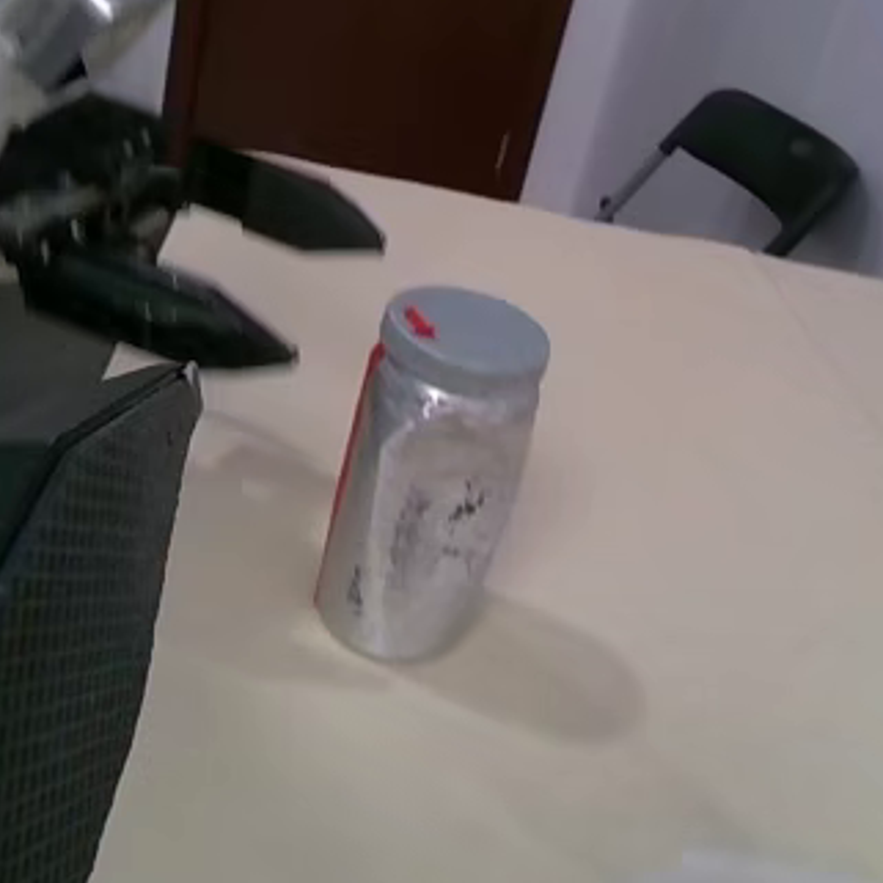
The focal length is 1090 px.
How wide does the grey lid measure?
About 2.1 in
